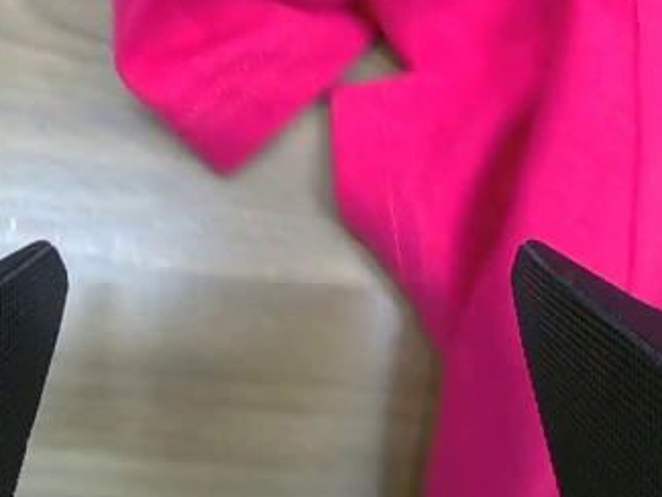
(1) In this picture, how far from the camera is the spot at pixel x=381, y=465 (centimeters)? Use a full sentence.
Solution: The spot at pixel x=381, y=465 sits 21.2 cm from the camera.
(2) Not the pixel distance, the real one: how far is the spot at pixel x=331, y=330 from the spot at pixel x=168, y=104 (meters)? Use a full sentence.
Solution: The straight-line distance between the spot at pixel x=331, y=330 and the spot at pixel x=168, y=104 is 0.072 m.
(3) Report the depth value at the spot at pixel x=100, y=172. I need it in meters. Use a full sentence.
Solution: From the viewpoint of this photo, the spot at pixel x=100, y=172 is 0.204 m away.
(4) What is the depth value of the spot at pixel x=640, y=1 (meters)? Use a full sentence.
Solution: The range from the camera to the spot at pixel x=640, y=1 is 0.198 m.
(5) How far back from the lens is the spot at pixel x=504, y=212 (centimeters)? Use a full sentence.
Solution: Relative to the camera, the spot at pixel x=504, y=212 sits at a depth of 19.4 cm.
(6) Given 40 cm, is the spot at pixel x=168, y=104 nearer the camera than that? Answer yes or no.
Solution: yes
